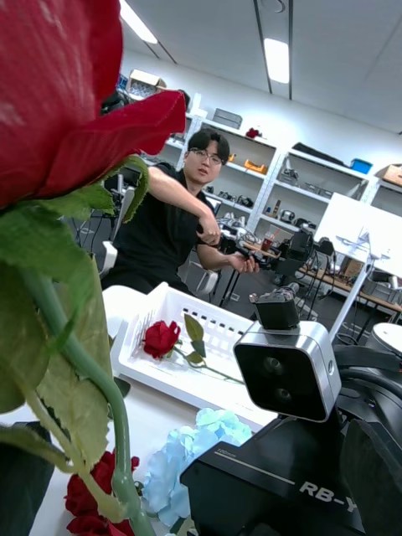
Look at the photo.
**Question:** Judging sizes from this photo as if everything were the same distance away, would you underestimate or overestimate the size of the blue flower at column 162, row 488 relative to the broad leaf at column 194, row 330? Format: JSON
**Answer:** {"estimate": "overestimate"}

**Question:** Which side of the photo, top or bottom, should a crop start from so that the red flower at column 158, row 339 disappears before the blue flower at column 162, row 488? Format: JSON
**Answer:** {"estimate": "top"}

